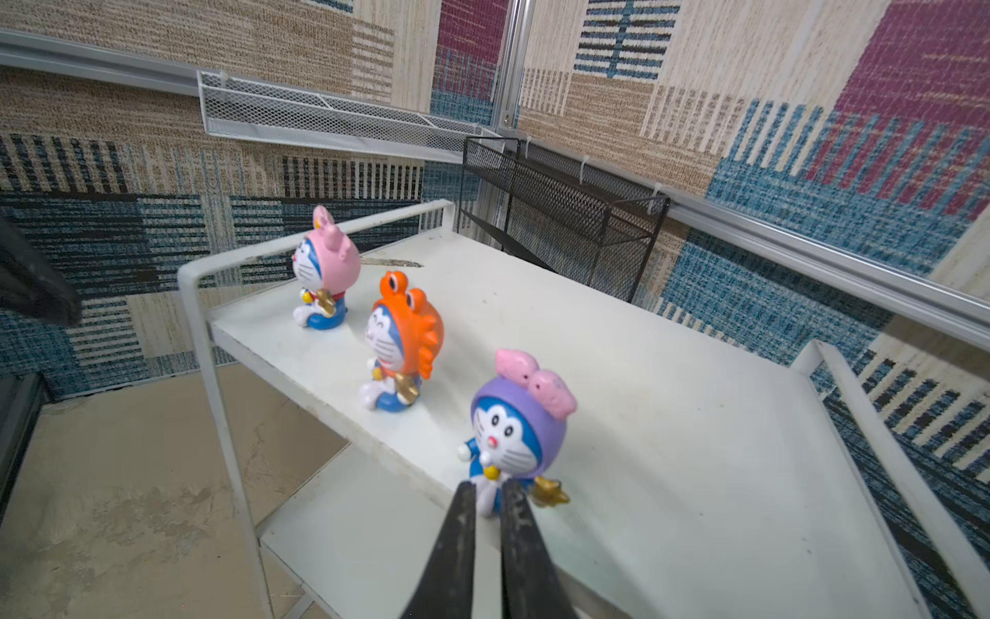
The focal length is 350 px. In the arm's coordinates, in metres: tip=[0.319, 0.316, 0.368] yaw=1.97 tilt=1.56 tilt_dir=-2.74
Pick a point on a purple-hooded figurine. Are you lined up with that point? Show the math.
Purple-hooded figurine: pixel (511, 423)
Where the gripper would land if lowered straight down: (472, 547)
Error right in the picture ≈ 0.003 m
Error up in the picture ≈ 0.009 m
Picture right, in the arm's axes = (cos(yaw), sin(yaw)) = (cos(1.97), sin(1.97)) = (-0.389, 0.921)
Picture up, in the arm's axes = (-sin(yaw), cos(yaw)) = (-0.921, -0.389)
Move = error right × picture right + error up × picture up = 0.003 × (-0.389, 0.921) + 0.009 × (-0.921, -0.389) = (-0.009, -0.001) m
Target = tip + move = (0.319, 0.316) + (-0.009, -0.001) = (0.310, 0.315) m
Length of the move = √((-0.009)² + (-0.001)²) = 0.009 m
Lined up (within 0.02 m)? 0.009 < 0.02, so yes
